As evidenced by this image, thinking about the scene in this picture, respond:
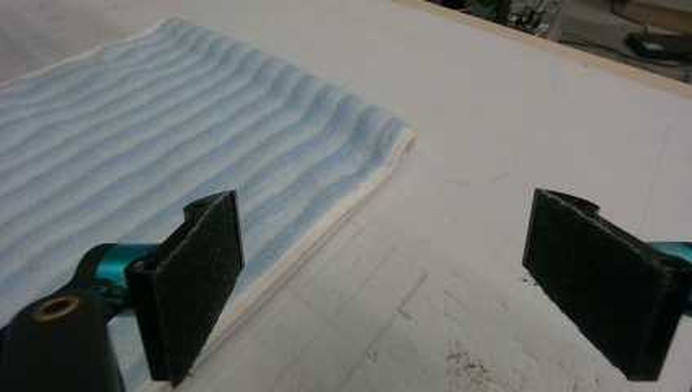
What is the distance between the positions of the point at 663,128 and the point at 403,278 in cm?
22.9

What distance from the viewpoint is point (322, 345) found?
14.5 cm

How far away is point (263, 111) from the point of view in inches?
9.64

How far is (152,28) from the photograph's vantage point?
0.321m

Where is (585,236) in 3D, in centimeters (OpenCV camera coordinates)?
(5.2, 0.8, 7.6)

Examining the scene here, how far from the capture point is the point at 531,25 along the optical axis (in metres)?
1.598

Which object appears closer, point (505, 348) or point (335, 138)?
point (505, 348)

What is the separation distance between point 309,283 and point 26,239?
0.462ft

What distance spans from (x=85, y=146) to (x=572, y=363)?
279mm

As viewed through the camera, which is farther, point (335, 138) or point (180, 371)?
point (335, 138)

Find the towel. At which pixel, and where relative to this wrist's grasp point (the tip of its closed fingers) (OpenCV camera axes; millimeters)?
[162,138], offset (-124, -45, 110)

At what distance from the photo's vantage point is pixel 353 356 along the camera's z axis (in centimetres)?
14.2

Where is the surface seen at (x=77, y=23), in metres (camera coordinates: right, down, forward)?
(-0.250, -0.162, 0.329)

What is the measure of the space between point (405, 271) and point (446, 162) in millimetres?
83

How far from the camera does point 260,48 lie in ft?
0.990

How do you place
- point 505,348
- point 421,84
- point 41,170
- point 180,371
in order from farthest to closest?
1. point 421,84
2. point 41,170
3. point 505,348
4. point 180,371

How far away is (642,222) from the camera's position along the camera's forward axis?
0.191m

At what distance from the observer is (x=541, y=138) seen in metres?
0.237
